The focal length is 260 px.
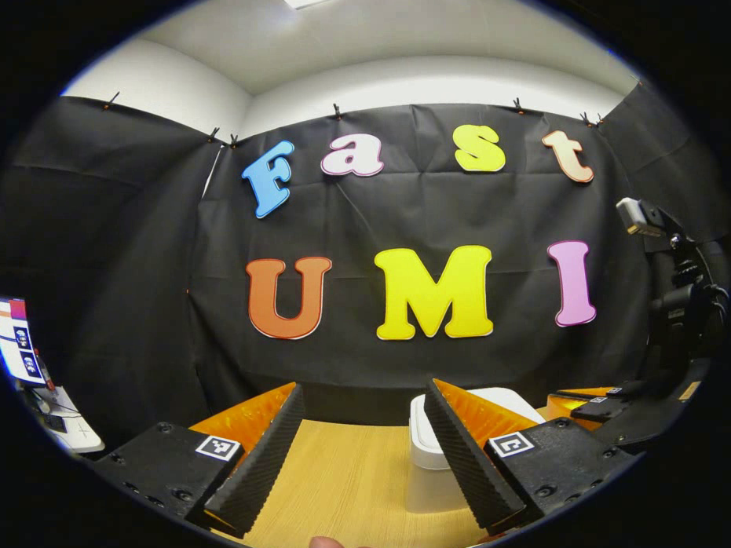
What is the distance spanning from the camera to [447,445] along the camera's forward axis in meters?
0.087

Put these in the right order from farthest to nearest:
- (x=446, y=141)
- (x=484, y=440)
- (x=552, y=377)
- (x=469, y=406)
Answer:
(x=446, y=141) > (x=552, y=377) > (x=469, y=406) > (x=484, y=440)

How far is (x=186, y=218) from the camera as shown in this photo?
747 millimetres

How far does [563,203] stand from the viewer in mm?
628

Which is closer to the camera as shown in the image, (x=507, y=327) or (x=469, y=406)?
(x=469, y=406)

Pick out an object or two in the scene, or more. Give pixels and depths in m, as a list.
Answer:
- bin [426, 457]: 0.228 m

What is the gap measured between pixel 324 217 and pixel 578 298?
854 millimetres

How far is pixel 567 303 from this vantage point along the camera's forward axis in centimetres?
57.2

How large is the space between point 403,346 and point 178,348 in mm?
730

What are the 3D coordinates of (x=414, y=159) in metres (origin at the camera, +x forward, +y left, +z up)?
(0.760, -0.163, 0.441)

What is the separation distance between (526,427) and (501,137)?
1.024 metres

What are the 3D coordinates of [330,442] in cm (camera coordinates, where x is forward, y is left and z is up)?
(51.8, 9.5, -50.3)

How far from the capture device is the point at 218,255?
77.9cm

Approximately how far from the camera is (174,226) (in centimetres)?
69.2

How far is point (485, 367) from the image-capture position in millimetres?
628

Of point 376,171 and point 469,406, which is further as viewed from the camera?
point 376,171

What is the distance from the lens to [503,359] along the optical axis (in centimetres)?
61.7

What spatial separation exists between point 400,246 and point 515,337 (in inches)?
17.95
